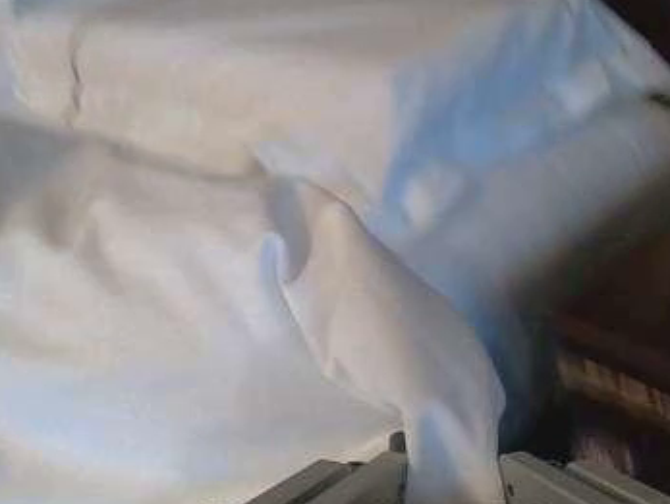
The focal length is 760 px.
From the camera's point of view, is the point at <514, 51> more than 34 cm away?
yes
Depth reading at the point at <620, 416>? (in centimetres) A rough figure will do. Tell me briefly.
I'd estimate 43 cm.
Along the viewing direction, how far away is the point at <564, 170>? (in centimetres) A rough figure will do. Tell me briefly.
About 65 cm.
